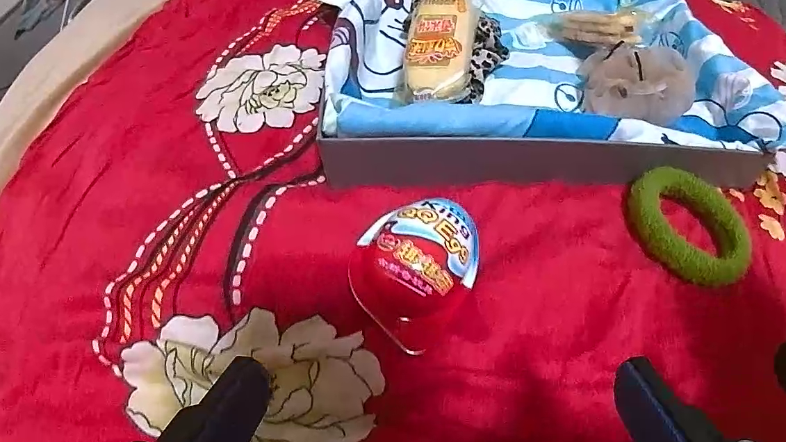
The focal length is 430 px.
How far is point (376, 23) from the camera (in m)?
0.29
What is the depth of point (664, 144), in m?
0.22
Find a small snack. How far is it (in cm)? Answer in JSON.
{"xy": [415, 265], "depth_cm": 17.4}
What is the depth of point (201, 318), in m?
0.17
